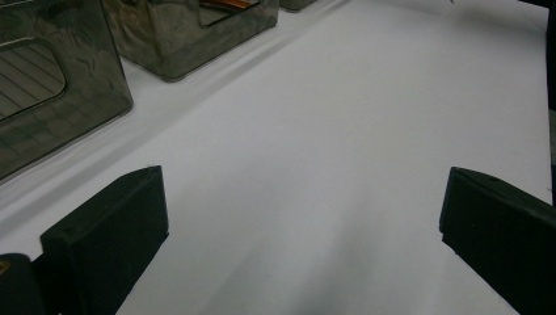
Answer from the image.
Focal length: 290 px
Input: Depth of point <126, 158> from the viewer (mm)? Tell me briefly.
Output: Point <126, 158> sits 169 mm from the camera.
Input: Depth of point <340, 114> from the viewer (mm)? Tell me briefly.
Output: Point <340, 114> sits 215 mm from the camera.
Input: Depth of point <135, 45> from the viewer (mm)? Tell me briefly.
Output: Point <135, 45> sits 212 mm from the camera.
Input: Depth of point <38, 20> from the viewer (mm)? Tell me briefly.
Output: Point <38, 20> sits 130 mm from the camera.
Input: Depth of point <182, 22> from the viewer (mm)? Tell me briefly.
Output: Point <182, 22> sits 197 mm from the camera.
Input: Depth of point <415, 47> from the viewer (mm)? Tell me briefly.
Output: Point <415, 47> sits 299 mm from the camera.
